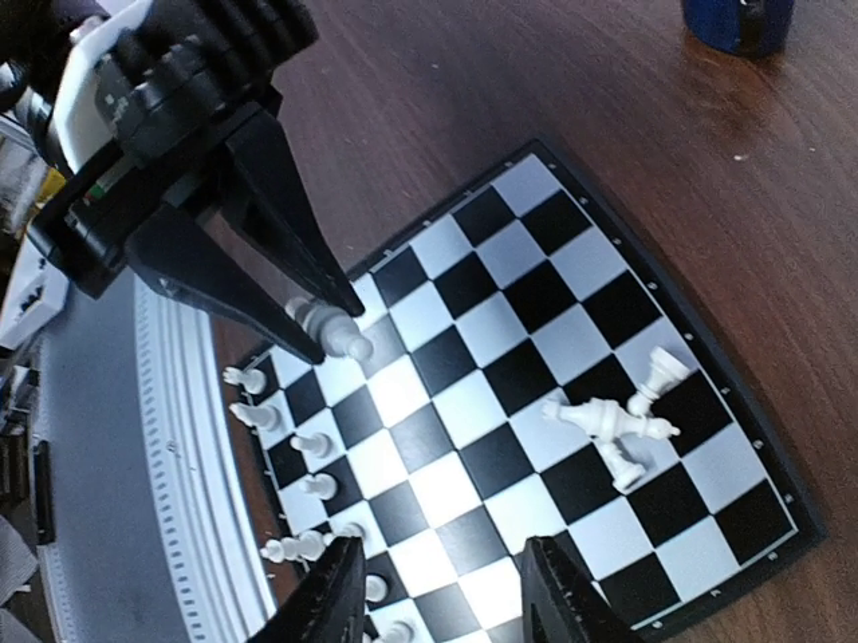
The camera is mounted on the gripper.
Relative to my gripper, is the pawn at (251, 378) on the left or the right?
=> That's left.
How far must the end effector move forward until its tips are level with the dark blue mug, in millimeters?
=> The dark blue mug: 200 mm.
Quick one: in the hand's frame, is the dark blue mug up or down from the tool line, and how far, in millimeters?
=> 176 mm up relative to the gripper axis.
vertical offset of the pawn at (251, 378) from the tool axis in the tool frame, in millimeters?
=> It's 73 mm down in the gripper's frame.
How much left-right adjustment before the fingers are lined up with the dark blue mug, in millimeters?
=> 195 mm right, approximately.
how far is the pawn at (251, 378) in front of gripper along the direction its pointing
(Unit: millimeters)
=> 196 mm forward.
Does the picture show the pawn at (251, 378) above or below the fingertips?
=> In the picture, the pawn at (251, 378) is above the fingertips.
